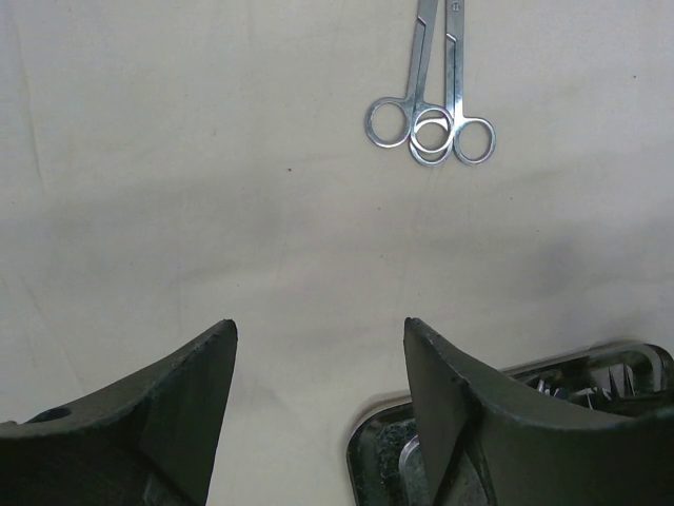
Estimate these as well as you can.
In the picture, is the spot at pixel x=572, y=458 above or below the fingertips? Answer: below
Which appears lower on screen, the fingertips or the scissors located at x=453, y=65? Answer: the fingertips
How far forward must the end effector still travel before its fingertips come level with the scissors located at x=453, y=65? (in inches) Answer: 6.4
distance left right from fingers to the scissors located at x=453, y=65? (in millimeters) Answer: 74 right
